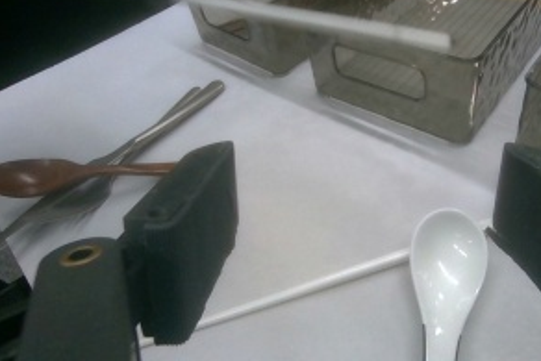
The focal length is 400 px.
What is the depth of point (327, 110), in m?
0.36
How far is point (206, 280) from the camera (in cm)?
7.8
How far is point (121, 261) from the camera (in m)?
0.06
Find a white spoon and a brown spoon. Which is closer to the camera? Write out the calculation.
White spoon: at (449, 263), depth ≈ 23.0 cm
Brown spoon: at (28, 178), depth ≈ 30.3 cm
Comparison: 23.0 < 30.3
Closer to the camera: white spoon
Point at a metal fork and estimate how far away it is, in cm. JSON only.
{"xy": [76, 199], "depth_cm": 31.7}
